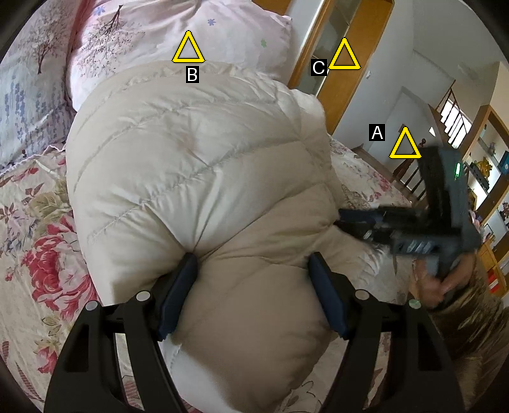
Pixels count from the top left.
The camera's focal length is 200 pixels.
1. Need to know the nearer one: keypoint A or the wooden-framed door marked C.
the wooden-framed door marked C
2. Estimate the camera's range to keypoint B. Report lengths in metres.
0.24 meters
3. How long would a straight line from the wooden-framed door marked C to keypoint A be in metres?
2.95 meters
